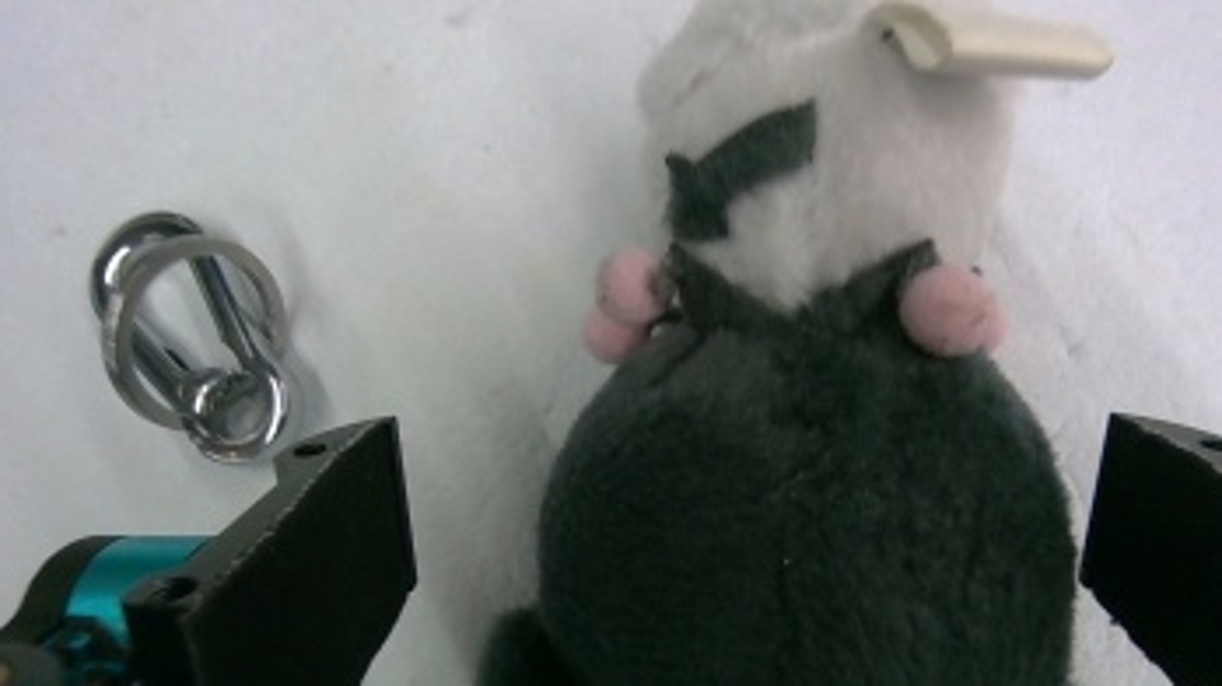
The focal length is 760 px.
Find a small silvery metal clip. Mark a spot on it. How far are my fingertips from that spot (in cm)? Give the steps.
Where the fingertips would meet: at (725, 463), depth ≈ 11.2 cm
Small silvery metal clip: at (229, 407), depth ≈ 12.5 cm
Forward = object depth − fingertip depth = 12.5 − 11.2 = 1.3 cm
Right of the fingertips ≈ -8.1 cm
Down from the fingertips ≈ -0.8 cm
Straight-line distance = √(forward² + right² + down²) = √(1.3² + (-8.1)² + (-0.8)²) = 8.2 cm
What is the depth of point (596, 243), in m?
0.13
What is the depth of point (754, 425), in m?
0.08
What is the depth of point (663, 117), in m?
0.09
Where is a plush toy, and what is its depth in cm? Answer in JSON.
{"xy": [775, 673], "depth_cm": 7.3}
